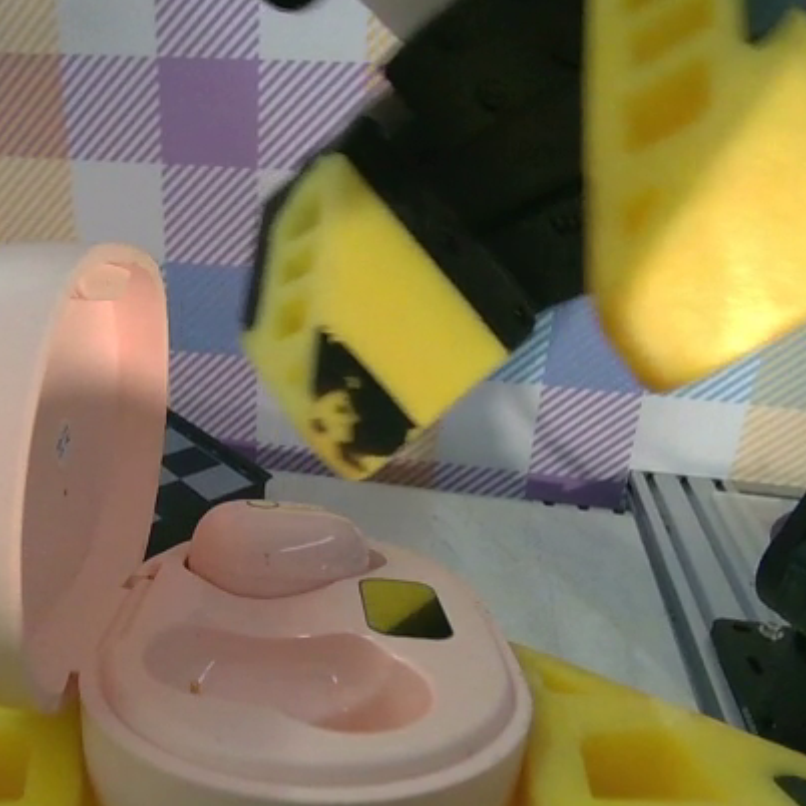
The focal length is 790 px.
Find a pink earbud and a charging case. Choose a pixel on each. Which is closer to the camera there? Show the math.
Pink earbud: at (259, 548), depth ≈ 8.6 cm
Charging case: at (273, 736), depth ≈ 5.4 cm
Compare the depths: 5.4 < 8.6
Closer to the camera: charging case
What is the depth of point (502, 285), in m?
0.177
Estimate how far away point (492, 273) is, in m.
0.175
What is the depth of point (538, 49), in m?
0.144
